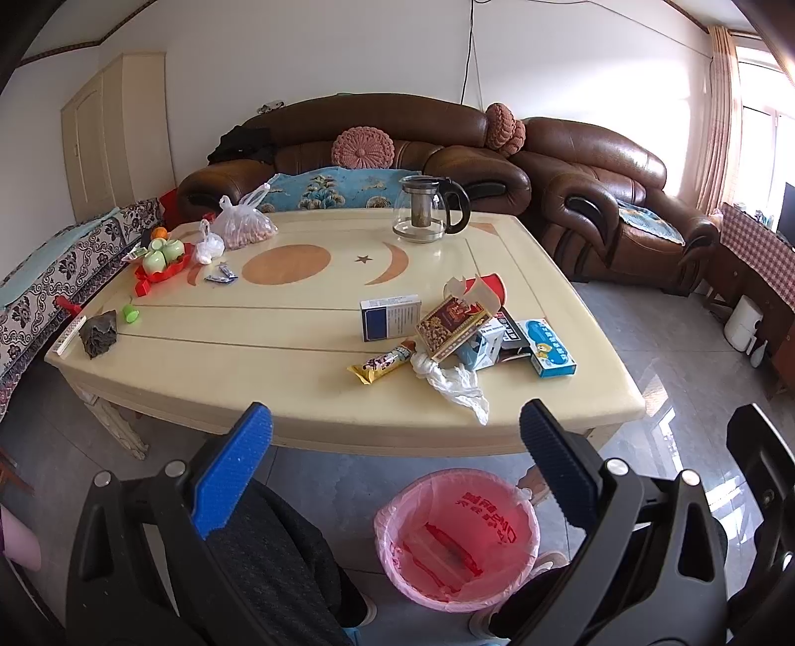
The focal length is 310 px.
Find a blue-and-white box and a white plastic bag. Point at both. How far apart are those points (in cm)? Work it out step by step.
Blue-and-white box: pixel (393, 317), depth ≈ 42.9 cm
White plastic bag: pixel (211, 247), depth ≈ 65.2 cm
Difference across the image ≈ 49.6 cm
Depth difference = 65.2 - 42.9 = 22.3 cm
Distance = √(difference across the image² + depth difference²) = √(49.6² + 22.3²) = 54.4 cm
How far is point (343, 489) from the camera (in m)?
0.69
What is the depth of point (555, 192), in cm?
122.9
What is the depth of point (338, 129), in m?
1.61
